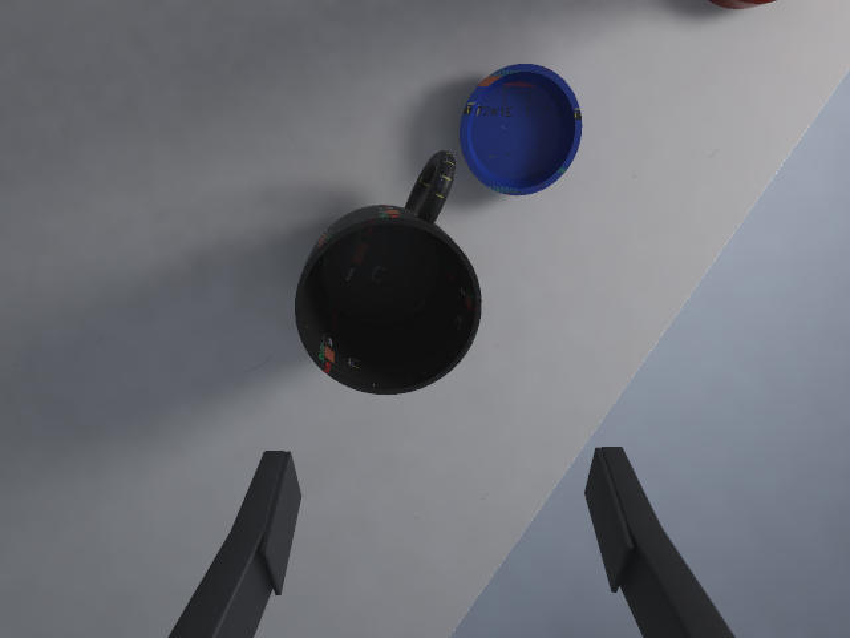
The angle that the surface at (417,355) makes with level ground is 88°.
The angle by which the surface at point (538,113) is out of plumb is 90°.
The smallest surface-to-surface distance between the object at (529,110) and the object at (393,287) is 2 centimeters.
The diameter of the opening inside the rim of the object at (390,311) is 9 centimeters.
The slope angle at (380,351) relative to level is 85°.
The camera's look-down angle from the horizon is 69°.
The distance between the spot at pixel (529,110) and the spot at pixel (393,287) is 14 centimeters.
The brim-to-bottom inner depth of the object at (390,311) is 8 centimeters.
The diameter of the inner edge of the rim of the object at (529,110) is 7 centimeters.
